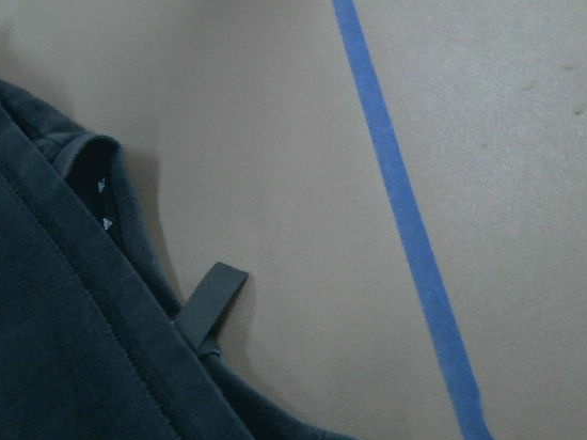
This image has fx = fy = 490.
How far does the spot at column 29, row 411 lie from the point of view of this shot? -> 0.193 m
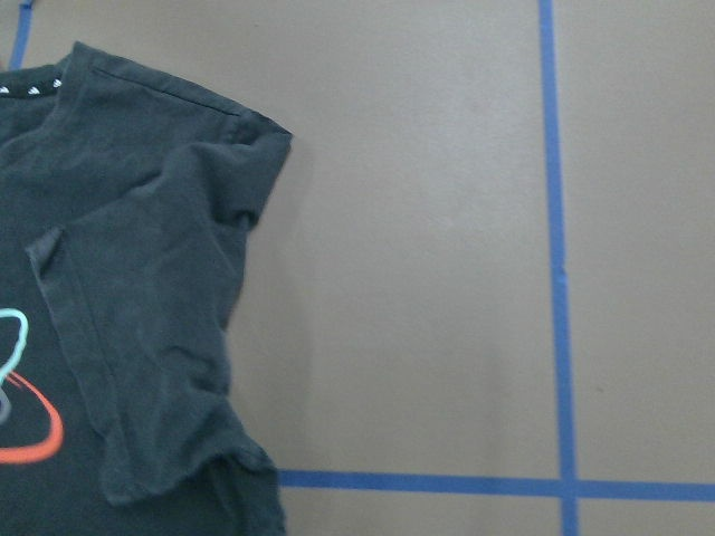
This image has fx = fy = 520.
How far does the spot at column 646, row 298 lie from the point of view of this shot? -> 0.324 m
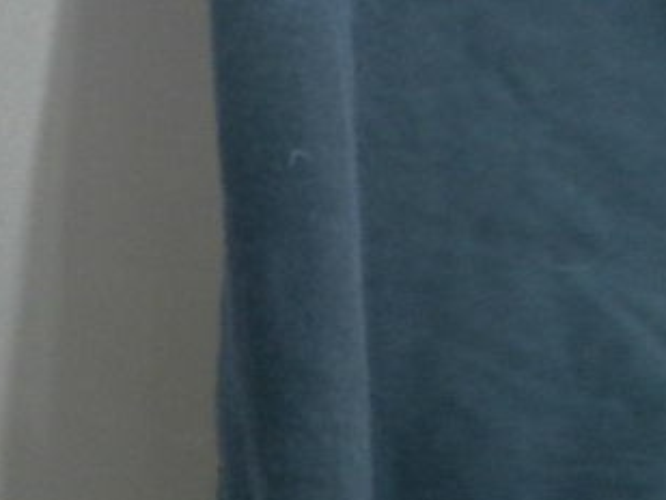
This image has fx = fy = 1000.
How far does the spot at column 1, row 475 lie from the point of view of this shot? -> 0.181 m
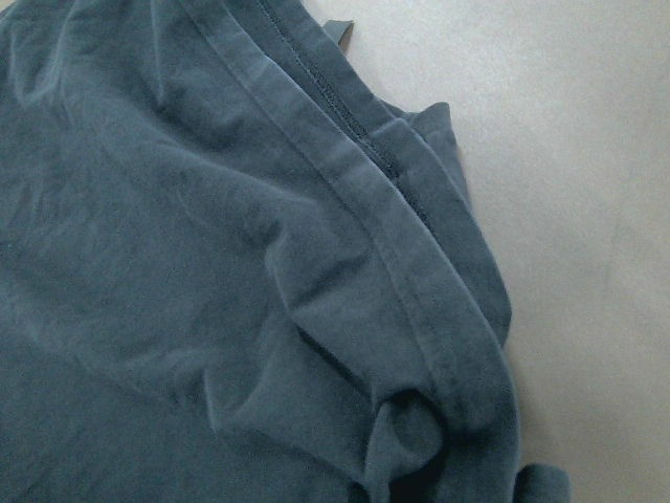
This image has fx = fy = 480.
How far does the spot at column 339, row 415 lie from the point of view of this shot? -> 0.202 m
